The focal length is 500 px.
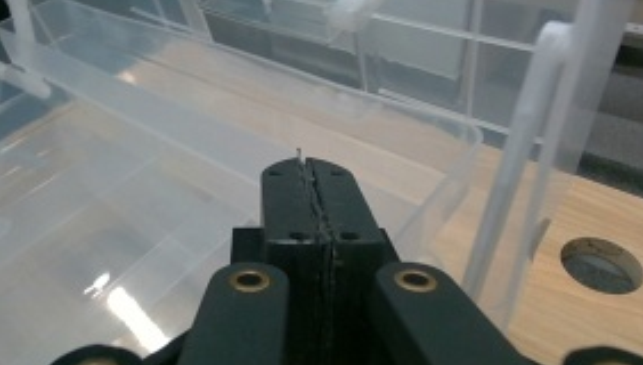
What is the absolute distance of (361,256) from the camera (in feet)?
0.281

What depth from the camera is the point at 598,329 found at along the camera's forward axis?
333mm

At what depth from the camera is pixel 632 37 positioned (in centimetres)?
166.9

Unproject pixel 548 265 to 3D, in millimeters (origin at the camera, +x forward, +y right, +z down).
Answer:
(371, 158, 58)

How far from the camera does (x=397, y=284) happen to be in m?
0.075

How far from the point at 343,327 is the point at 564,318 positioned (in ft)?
0.989

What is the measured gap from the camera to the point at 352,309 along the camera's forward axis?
0.087 meters

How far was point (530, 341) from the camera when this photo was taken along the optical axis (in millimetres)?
327

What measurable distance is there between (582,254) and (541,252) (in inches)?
1.08

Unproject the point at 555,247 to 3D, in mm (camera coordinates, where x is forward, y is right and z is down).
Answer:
(384, 168, 47)

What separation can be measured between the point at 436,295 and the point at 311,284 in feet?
0.073

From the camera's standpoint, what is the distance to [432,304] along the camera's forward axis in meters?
0.070

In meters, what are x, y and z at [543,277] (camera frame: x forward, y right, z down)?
(0.363, 0.151, 0.065)

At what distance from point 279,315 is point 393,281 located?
0.062 feet

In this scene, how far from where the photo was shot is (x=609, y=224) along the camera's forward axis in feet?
1.306

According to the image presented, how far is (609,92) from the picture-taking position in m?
1.586
